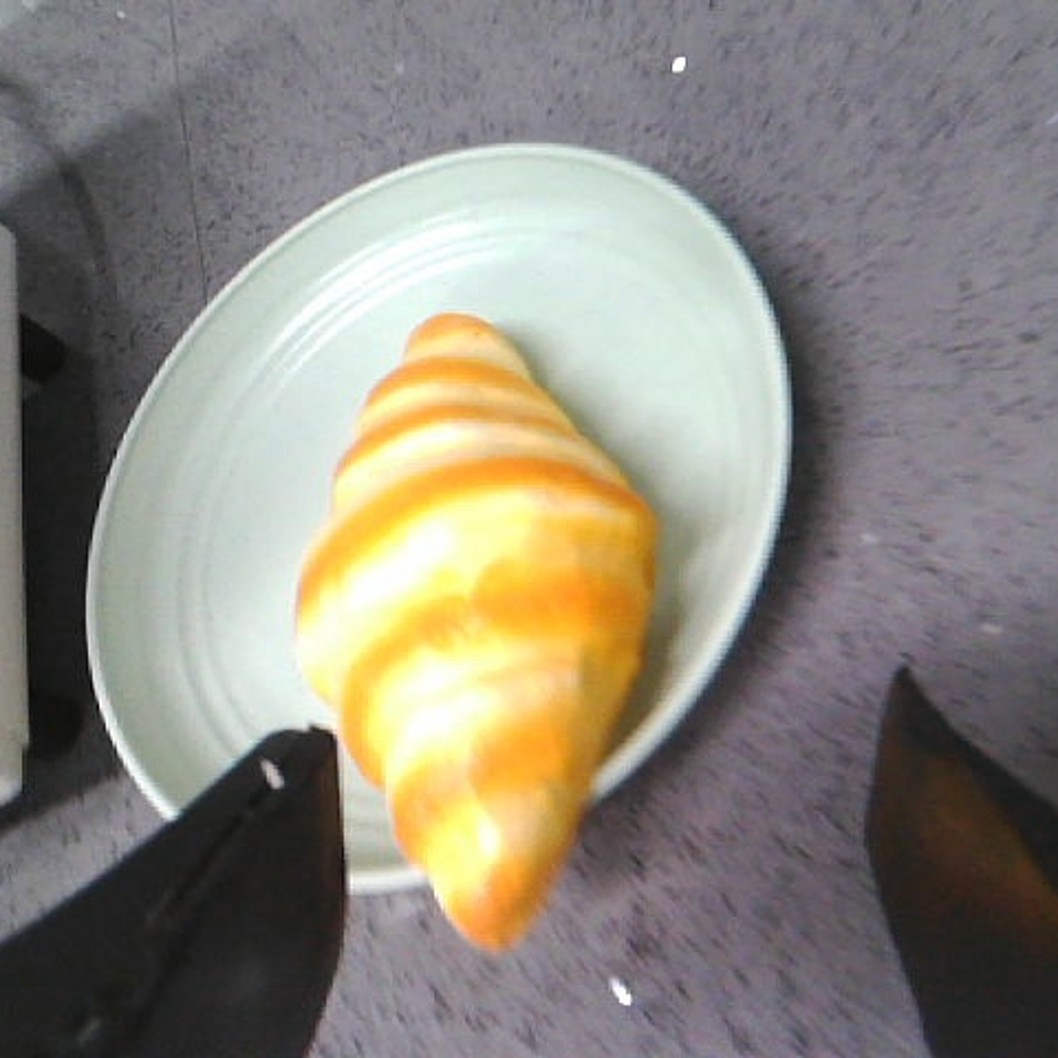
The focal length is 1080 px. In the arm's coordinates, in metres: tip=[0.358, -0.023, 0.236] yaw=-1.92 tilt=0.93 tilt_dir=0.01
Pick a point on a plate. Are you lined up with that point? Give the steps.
Plate: pixel (635, 309)
Where the gripper would land if it went straight down: (868, 927)
Gap right in the picture ≈ -0.036 m
Gap up in the picture ≈ 0.151 m
Picture right, in the arm's axes = (cos(yaw), sin(yaw)) = (cos(-1.92), sin(-1.92)) = (-0.342, -0.940)
Picture up, in the arm's axes = (-sin(yaw), cos(yaw)) = (0.940, -0.342)
Move = gap right · picture right + gap up · picture up = -0.036 · (-0.342, -0.940) + 0.151 · (0.940, -0.342) = (0.154, -0.018) m
New position = tip + move = (0.358, -0.023) + (0.154, -0.018) = (0.512, -0.041) m
Distance to move = √(0.154² + (-0.018)²) = 0.155 m
Lined up (within 0.02 m)? 0.155 ≥ 0.02, so no
